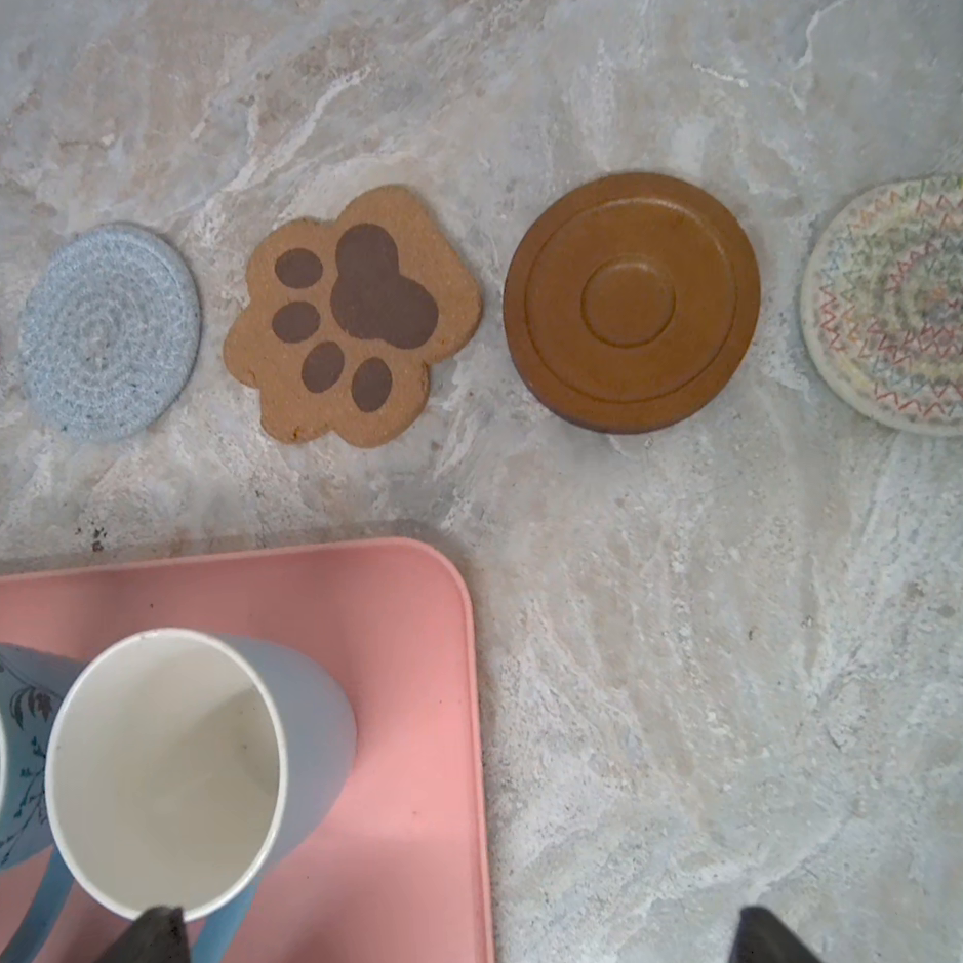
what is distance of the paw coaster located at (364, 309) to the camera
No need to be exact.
Approx. 333 millimetres

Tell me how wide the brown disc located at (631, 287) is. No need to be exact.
Approx. 110 millimetres

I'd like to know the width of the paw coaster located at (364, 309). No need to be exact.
Approx. 115 millimetres

